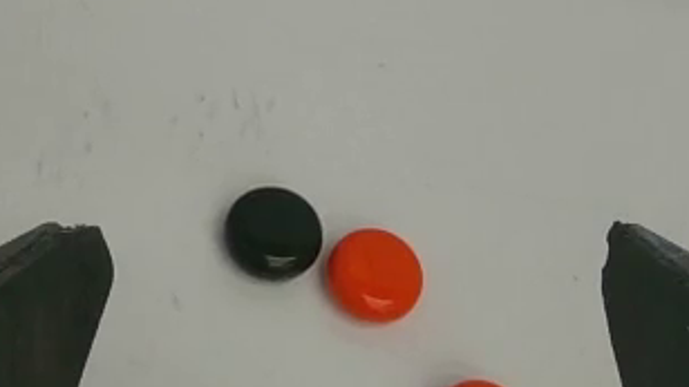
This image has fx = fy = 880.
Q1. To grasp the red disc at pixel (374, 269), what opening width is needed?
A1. 0.048 m

